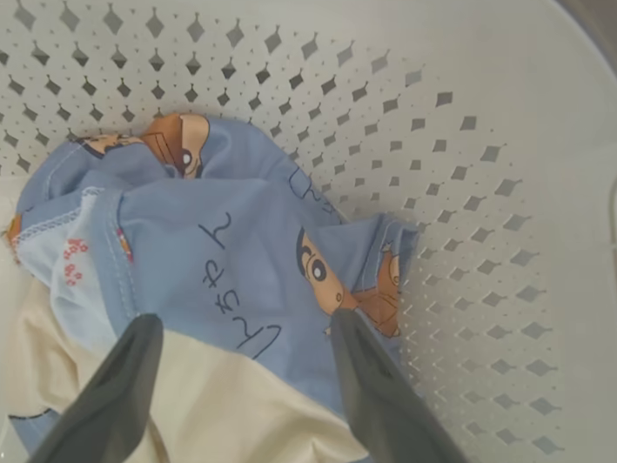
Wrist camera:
camera-to-spot at pixel (x=561, y=221) distance: 5.4 in
viewer distance to the spot at pixel (x=446, y=191): 6.7 in
the spot at pixel (x=305, y=111) observed depth: 6.5 in
farther one between the spot at pixel (x=62, y=34) and the spot at pixel (x=550, y=265): the spot at pixel (x=550, y=265)
depth to the spot at pixel (x=52, y=377): 6.1 in
